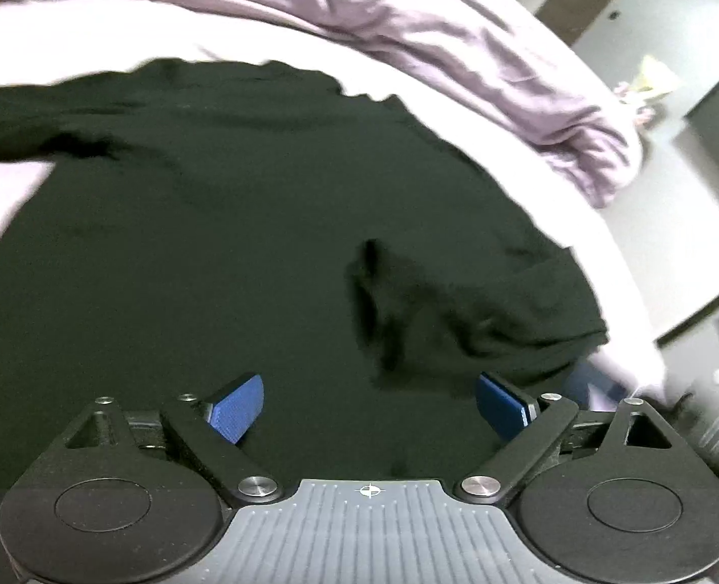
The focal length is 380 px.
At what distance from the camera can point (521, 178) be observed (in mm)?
520

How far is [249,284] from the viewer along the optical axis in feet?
0.691

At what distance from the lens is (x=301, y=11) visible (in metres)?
0.478

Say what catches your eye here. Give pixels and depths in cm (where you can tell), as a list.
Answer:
- lilac bed sheet (7, 193)
- bunched lilac duvet (468, 50): 54.1 cm

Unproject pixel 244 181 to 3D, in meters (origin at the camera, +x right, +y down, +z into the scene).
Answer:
(-0.081, -0.077, 0.251)

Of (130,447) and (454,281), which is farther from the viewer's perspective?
(454,281)

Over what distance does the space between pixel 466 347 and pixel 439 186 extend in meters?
0.182

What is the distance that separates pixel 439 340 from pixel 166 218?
19.4 centimetres

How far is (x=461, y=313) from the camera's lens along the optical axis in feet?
0.900

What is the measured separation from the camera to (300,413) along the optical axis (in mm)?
185

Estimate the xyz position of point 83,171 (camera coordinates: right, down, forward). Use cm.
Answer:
(-18.7, -7.9, 19.6)

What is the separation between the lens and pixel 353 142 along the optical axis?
0.343 m

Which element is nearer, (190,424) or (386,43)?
(190,424)

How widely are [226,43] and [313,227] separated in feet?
1.129

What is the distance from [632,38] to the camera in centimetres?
168.5

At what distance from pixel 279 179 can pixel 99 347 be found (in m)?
0.174

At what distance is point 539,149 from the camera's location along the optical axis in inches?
25.61

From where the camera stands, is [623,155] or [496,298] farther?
[623,155]
